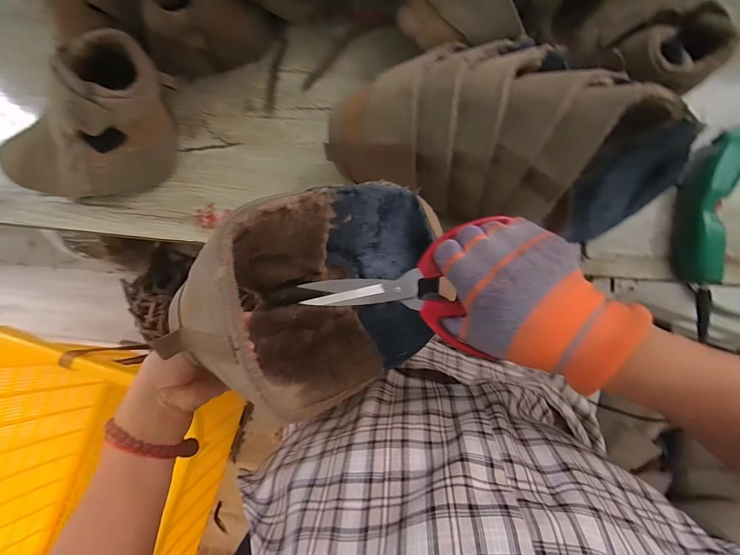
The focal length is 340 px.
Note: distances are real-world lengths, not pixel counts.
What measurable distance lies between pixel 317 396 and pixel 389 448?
0.073 metres

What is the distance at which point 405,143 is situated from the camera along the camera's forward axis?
352 mm

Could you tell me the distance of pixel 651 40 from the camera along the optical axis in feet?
1.240

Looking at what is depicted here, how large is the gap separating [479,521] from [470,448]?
49mm

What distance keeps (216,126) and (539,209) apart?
44.1 centimetres

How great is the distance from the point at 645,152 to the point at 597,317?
277mm

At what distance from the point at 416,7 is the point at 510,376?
1.450 ft

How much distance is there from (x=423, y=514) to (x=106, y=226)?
509 millimetres

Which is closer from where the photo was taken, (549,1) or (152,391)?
(152,391)

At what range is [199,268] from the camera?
24.4 centimetres

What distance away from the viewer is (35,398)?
2.541ft

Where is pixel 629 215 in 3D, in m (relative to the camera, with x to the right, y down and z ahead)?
(0.333, -0.079, 0.439)

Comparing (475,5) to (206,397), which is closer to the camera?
(206,397)

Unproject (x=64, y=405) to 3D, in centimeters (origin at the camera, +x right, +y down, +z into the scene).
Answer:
(-75.1, 31.6, 84.1)

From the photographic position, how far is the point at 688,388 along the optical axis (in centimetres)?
23.2

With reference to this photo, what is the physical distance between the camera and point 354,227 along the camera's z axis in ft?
0.960

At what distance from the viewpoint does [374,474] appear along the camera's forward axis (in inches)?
8.84

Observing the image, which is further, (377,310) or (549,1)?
(549,1)

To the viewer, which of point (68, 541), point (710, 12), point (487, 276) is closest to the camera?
point (487, 276)

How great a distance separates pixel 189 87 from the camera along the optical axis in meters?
0.503

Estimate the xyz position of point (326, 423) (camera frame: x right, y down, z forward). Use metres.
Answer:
(-0.038, 0.129, 0.304)

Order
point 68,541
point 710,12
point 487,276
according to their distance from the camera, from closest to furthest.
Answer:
point 487,276, point 68,541, point 710,12

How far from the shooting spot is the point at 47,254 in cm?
104.0
